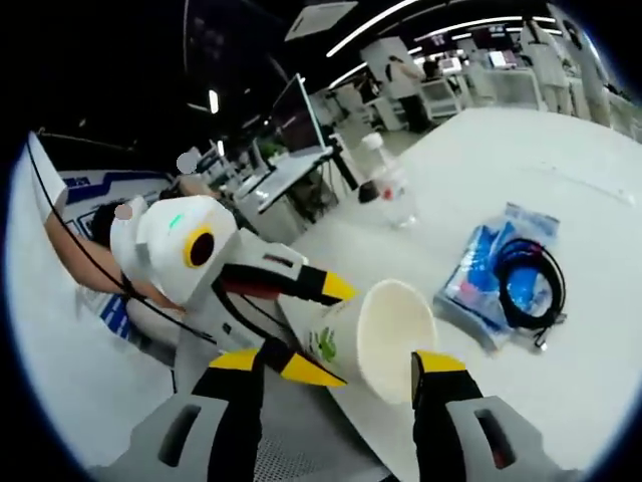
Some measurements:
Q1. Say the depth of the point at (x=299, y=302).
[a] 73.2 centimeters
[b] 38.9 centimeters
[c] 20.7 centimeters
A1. b

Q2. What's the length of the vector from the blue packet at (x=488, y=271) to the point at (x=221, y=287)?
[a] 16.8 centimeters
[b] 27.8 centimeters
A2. b

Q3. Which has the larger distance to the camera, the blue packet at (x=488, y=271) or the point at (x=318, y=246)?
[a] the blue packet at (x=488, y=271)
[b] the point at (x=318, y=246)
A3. b

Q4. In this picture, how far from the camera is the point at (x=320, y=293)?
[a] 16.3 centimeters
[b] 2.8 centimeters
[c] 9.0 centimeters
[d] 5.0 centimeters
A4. a

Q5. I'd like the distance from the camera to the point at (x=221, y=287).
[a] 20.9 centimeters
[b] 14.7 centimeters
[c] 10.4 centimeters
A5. b

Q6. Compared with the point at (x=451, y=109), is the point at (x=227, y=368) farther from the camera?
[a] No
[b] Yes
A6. a

